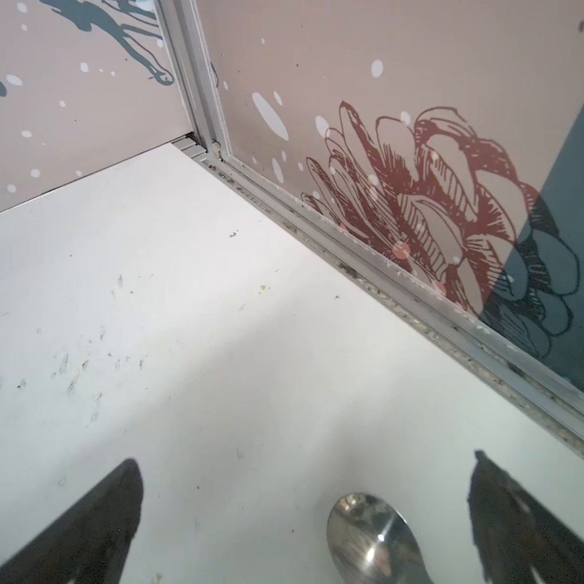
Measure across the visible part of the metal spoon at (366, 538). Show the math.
Real size ~ 4.0 cm
Edge pixels: (327, 538), (414, 538)
Size in the image = 414 - 327 = 87 px
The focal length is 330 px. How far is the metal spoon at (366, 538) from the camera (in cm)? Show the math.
Depth = focal length * real size / size in the image = 330 * 4.0 / 87 = 15.2 cm
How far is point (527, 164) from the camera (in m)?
0.19
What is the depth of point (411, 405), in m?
0.20
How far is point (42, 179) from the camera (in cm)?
39.6
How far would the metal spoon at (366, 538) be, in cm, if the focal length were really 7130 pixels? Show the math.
Depth = focal length * real size / size in the image = 7130 * 4.0 / 87 = 327.8 cm
